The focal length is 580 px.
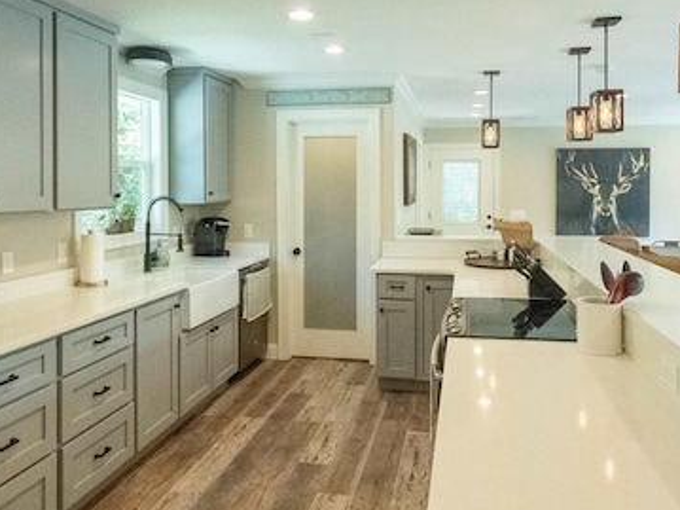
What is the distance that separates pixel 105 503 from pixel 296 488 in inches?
35.1

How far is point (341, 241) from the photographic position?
5027mm

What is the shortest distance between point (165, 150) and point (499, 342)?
314 centimetres

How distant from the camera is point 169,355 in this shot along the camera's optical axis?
3421 mm

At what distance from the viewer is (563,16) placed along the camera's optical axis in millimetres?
2999

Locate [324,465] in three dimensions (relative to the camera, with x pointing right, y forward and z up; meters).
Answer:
(-0.08, 3.22, -1.11)

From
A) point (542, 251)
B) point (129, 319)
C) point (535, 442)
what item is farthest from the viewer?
point (542, 251)

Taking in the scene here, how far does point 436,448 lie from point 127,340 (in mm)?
2088

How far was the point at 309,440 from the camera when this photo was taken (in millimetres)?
3525

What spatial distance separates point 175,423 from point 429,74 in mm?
3239

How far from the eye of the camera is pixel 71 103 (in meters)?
2.91

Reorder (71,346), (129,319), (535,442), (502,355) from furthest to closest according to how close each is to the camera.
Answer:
(129,319), (71,346), (502,355), (535,442)

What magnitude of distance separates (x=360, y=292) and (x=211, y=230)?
137 centimetres

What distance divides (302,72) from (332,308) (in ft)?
6.63

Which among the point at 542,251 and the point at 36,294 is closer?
the point at 36,294

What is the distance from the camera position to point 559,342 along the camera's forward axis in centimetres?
209

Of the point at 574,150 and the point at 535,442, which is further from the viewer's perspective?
the point at 574,150

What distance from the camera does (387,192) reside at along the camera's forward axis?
4.90 m

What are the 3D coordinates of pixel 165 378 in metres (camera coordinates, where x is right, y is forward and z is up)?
(-0.98, 3.39, -0.68)

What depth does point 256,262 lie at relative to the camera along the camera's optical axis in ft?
15.5

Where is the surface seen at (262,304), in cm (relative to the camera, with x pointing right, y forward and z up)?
(-63, 483, -39)

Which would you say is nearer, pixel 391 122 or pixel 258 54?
pixel 258 54

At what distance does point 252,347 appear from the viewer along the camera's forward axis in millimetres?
4817
